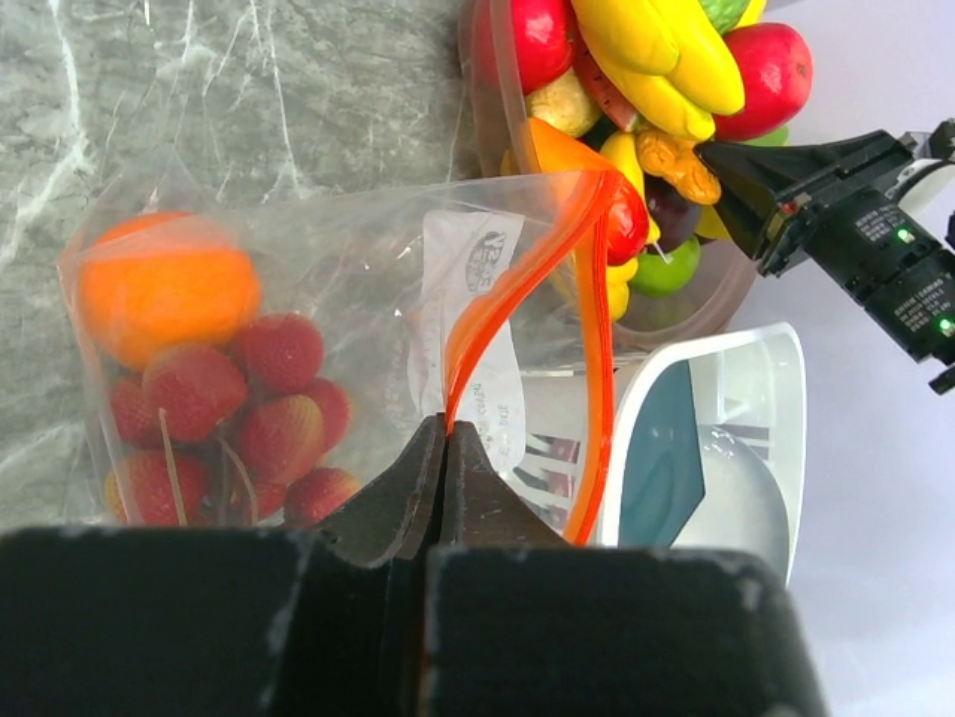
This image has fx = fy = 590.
<question>If I put my fingers on the right side of the banana @ (628, 29), from the camera's view, are they between the banana @ (628, 29) and the orange @ (173, 283)?</question>
<answer>no</answer>
<question>Which appears later when sweeping across the photo from left to right, the banana @ (628, 29) or the orange @ (173, 283)?</question>
<answer>the banana</answer>
